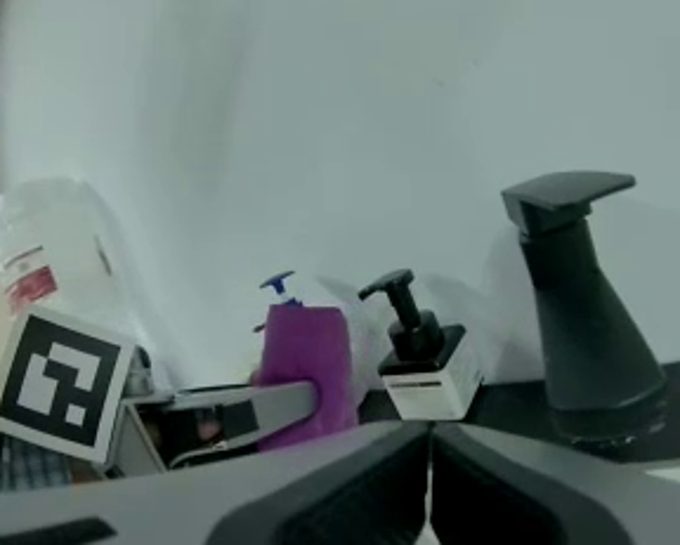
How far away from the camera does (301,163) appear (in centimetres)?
37.0

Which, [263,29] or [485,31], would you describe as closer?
[485,31]

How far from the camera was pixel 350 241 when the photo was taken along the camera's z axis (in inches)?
14.46

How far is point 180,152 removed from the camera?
0.50 m

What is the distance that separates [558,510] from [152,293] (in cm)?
81.1

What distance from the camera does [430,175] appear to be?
287mm

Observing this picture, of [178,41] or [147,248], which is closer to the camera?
[178,41]

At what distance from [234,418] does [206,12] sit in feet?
1.48

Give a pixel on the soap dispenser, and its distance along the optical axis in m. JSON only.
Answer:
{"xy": [423, 359], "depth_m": 0.303}

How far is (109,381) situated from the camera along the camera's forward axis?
167 mm

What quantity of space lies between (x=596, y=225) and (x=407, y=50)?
20.8 cm

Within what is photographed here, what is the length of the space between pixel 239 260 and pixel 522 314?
370mm

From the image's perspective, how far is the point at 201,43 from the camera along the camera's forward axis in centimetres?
40.3

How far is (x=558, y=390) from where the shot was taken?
0.371 feet

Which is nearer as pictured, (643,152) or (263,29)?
(643,152)

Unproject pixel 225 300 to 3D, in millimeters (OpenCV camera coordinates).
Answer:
(-177, 44, 559)

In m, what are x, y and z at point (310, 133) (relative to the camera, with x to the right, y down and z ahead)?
(-0.033, -0.139, 0.349)

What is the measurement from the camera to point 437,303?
0.33 metres
